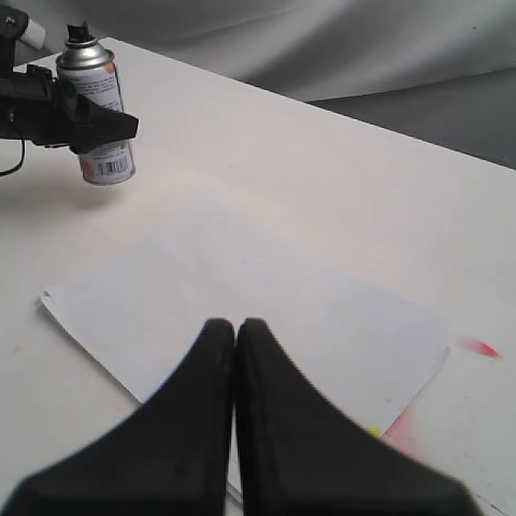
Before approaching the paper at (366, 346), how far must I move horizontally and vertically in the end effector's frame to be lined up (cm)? 11.7 cm right, 16.7 cm down.
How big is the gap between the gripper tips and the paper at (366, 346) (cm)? ~34.6 cm.
